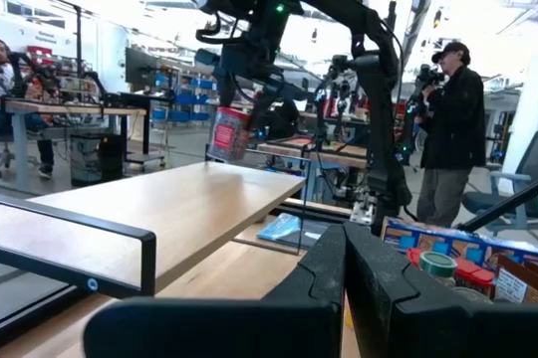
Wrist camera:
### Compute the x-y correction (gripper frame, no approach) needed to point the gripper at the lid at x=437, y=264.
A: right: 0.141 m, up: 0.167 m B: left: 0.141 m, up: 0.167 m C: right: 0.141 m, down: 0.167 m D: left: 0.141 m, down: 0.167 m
C

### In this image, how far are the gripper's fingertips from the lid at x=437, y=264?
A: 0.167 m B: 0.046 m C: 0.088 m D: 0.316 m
D

